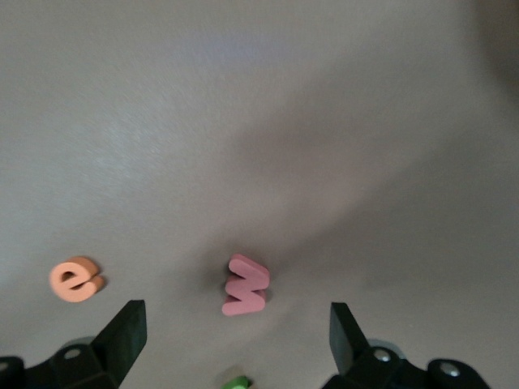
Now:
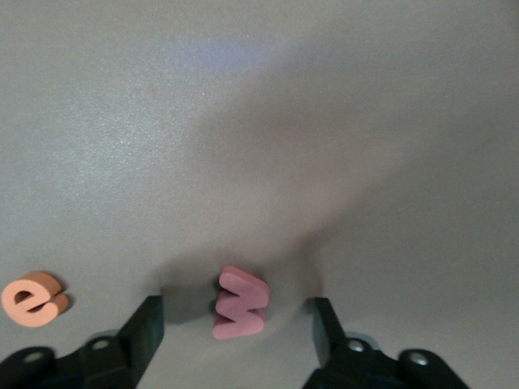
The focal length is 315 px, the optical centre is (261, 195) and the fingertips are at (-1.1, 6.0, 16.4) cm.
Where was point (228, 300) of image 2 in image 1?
[236, 282]
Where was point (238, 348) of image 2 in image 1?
[243, 324]
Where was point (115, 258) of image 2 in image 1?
[143, 246]
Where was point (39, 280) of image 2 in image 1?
[81, 263]
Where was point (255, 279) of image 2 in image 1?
[258, 266]
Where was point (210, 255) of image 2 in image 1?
[221, 245]
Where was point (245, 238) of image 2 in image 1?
[251, 231]
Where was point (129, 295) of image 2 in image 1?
[153, 278]
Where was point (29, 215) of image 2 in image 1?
[75, 209]
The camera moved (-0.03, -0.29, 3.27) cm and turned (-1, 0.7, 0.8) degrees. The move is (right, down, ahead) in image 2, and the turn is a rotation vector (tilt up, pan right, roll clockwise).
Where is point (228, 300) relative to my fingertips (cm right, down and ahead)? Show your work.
In image 1: (236, 282)
Lens distortion: small
Corrected for the turn = (236, 282) rotated by (1, -0.7, -0.8) degrees = (233, 277)
Shift in y = 277 − 300 = -23 px
Pixels from centre = 277 − 195 = 82 px
Depth = (focal length × move down − pixels from centre × move ahead) / shift = (315 × (-0.29) − 82 × 3.27) / (-23) = (-91.35 − 268.14) / (-23) = -359.49 / (-23) = 15.6 cm
Right of the camera = (x − centre x) × depth / focal length = (228 − 261) × 15.6 / 315 = -1.6 cm
Down from the camera = (y − centre y) × depth / focal length = (300 − 195) × 15.6 / 315 = 5.2 cm
Offset = (right, down, depth) − fingertips = (-1.6, 5.2, 15.6) − (-1.1, 6.0, 16.4) = (-0.5, -0.8, -0.8) cm
Would closing now pinch that exact spot? yes
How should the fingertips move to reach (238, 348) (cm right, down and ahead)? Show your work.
In image 1: (243, 324)
Lens distortion: small
Corrected for the turn = (243, 324) rotated by (1, -0.7, -0.8) degrees = (241, 318)
Shift in y = 318 − 348 = -30 px
Pixels from centre = 318 − 195 = 123 px
Depth = (focal length × move down − pixels from centre × move ahead) / shift = (315 × (-0.29) − 123 × 3.27) / (-30) = (-91.35 − 402.21) / (-30) = -493.56 / (-30) = 16.5 cm
Right of the camera = (x − centre x) × depth / focal length = (238 − 261) × 16.5 / 315 = -1.2 cm
Down from the camera = (y − centre y) × depth / focal length = (348 − 195) × 16.5 / 315 = 8.0 cm
Offset = (right, down, depth) − fingertips = (-1.2, 8.0, 16.5) − (-1.1, 6.0, 16.4) = (-0.1, 2.0, 0.1) cm
Would closing now pinch that exact spot? no
